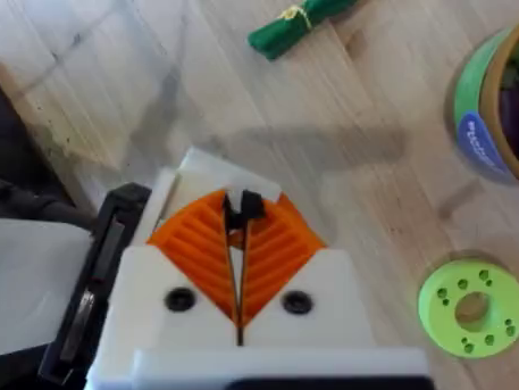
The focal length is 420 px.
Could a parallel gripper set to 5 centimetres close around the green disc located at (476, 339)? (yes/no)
No
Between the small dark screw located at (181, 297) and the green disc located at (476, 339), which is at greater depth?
The green disc
